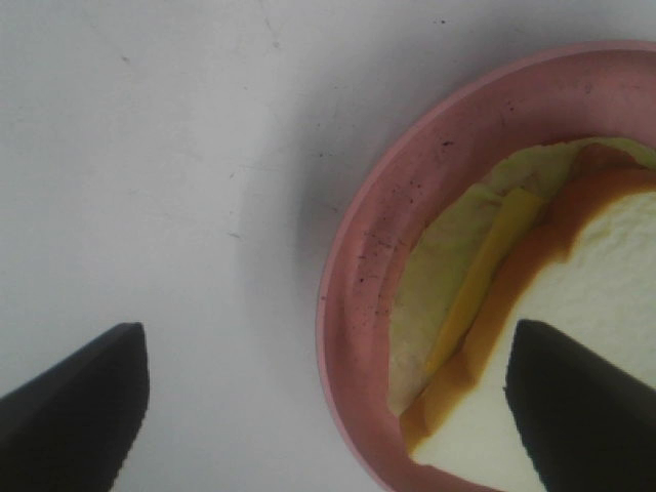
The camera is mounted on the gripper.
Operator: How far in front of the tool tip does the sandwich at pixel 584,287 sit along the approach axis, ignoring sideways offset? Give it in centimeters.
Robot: Around 5.3 centimeters forward.
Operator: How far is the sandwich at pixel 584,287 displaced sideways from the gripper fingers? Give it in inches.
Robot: Roughly 3.5 inches to the right.
